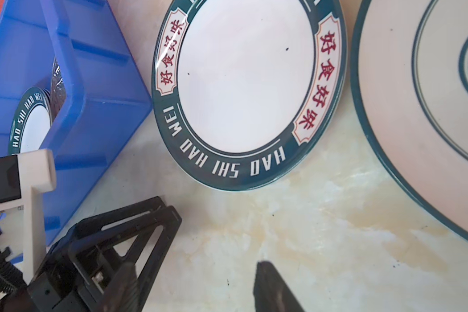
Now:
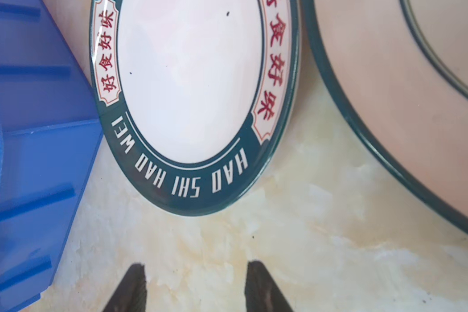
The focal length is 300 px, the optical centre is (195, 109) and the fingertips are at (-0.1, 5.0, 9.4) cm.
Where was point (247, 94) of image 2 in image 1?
[291, 108]
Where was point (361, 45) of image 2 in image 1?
[385, 92]
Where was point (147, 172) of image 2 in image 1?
[190, 153]
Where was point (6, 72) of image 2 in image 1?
[82, 49]
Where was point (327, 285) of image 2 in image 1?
[326, 253]
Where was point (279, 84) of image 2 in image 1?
[321, 106]
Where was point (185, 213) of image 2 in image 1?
[219, 190]
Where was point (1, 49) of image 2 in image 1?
[78, 29]
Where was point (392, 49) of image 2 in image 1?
[404, 99]
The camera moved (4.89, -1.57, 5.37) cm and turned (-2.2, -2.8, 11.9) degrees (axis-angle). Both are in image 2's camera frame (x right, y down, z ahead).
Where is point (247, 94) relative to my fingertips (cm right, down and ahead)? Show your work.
Same point in image 1: (291, 108)
Lens distortion: small
Without the rotation = (291, 108) rotated by (2.2, 2.8, -11.9) degrees = (304, 75)
Shift in x = 304 - 247 = 57 px
Pixels from centre = 304 - 195 = 109 px
Depth = (focal length · move right - pixels from centre · move ahead) / shift = (300 · 4.89 - 109 · 5.37) / 57 = (1467 - 585.33) / 57 = 881.67 / 57 = 15.5 cm
Right of the camera = (x - centre x) · depth / focal length = (247 - 195) · 15.5 / 300 = 2.7 cm
Down from the camera = (y - centre y) · depth / focal length = (94 - 109) · 15.5 / 300 = -0.8 cm
From the fingertips = (right, down, depth) - fingertips = (2.7, -0.8, 15.5) - (-0.1, 5.0, 9.4) = (2.8, -5.8, 6.1) cm
Would closing now pinch that exact spot? no
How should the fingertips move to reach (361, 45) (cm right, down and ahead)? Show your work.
Same point in image 1: (385, 92)
Lens distortion: small
Without the rotation = (385, 92) rotated by (2.2, 2.8, -11.9) degrees = (398, 38)
Shift in x = 398 - 361 = 37 px
Pixels from centre = 398 - 195 = 203 px
Depth = (focal length · move right - pixels from centre · move ahead) / shift = (300 · 4.89 - 203 · 5.37) / 37 = (1467 - 1090.11) / 37 = 376.89 / 37 = 10.2 cm
Right of the camera = (x - centre x) · depth / focal length = (361 - 195) · 10.2 / 300 = 5.6 cm
Down from the camera = (y - centre y) · depth / focal length = (45 - 109) · 10.2 / 300 = -2.2 cm
From the fingertips = (right, down, depth) - fingertips = (5.6, -2.2, 10.2) - (-0.1, 5.0, 9.4) = (5.7, -7.2, 0.8) cm
Would closing now pinch that exact spot? no
